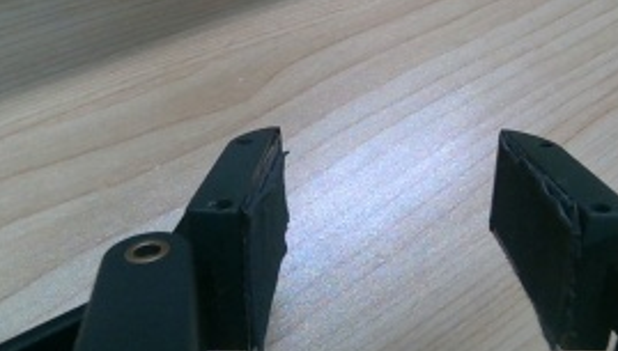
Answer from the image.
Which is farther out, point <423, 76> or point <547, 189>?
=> point <423, 76>
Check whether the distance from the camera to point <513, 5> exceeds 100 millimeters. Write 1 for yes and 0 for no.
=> 1
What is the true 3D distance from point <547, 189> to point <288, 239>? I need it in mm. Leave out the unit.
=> 75
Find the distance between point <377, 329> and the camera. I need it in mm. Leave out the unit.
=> 129
